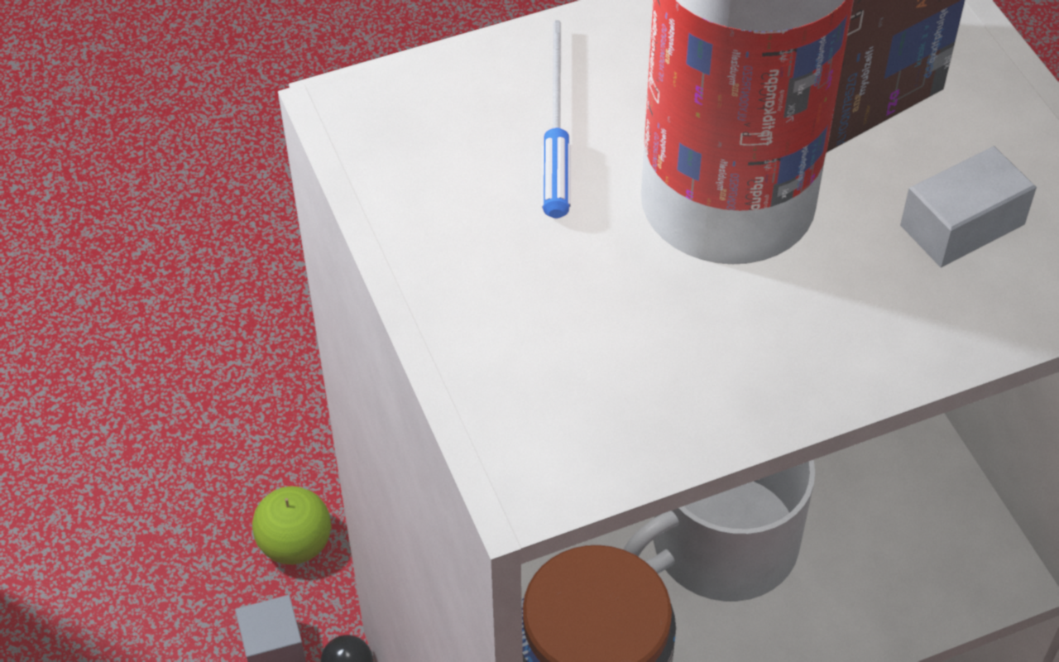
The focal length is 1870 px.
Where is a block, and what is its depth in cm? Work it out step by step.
Pixel: (967, 206)
Endpoints: (909, 235), (1025, 176)
Apparent size = √((1025 − 909)² + (235 − 176)²) = 130 px
Physical size ≈ 6.1 cm
Depth = focal length × physical size / apparent size = 1870 × 6.1 / 130 = 87.7 cm
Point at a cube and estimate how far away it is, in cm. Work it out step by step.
Pixel: (270, 631)
Endpoints: (242, 641), (297, 628)
Apparent size = √((297 − 242)² + (641 − 628)²) = 57 px
Physical size ≈ 4.2 cm
Depth = focal length × physical size / apparent size = 1870 × 4.2 / 57 = 137.8 cm
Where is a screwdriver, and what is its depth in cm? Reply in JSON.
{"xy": [556, 147], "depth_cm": 94.1}
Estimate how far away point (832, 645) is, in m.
1.11
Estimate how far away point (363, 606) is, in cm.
140.1
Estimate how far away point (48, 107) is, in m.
1.80
